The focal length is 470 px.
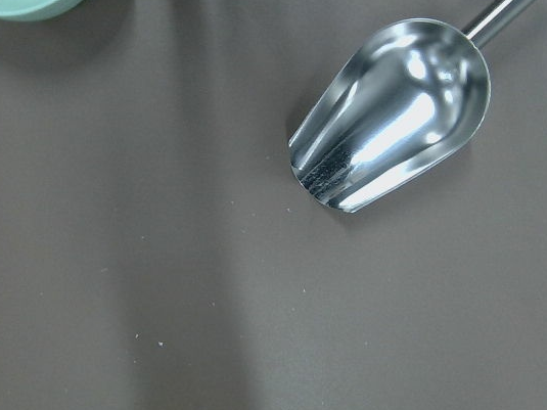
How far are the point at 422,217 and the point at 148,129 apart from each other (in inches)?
8.75

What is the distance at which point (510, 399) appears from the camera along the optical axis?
1.208ft

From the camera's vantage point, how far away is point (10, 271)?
371 mm

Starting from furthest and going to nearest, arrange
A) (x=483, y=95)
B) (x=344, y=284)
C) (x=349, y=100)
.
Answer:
(x=344, y=284) → (x=349, y=100) → (x=483, y=95)

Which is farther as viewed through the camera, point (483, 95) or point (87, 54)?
point (87, 54)

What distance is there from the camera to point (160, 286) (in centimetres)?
37.0

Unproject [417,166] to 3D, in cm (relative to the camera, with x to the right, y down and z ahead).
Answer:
(10.5, -2.8, 34.4)

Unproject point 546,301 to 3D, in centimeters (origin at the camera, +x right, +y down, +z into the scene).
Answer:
(20.8, 7.3, 36.5)

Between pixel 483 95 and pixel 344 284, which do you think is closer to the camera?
pixel 483 95

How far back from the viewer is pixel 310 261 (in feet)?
1.204

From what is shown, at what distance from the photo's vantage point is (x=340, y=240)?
366 millimetres

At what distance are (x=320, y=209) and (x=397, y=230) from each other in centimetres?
6.1

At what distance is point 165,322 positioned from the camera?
37.1cm

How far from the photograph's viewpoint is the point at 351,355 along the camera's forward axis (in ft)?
1.211

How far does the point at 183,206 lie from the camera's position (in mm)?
367

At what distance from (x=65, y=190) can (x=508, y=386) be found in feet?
1.228

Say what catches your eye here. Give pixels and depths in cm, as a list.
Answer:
- metal scoop (393, 117): 34.2 cm

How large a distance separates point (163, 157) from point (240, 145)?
0.061 m
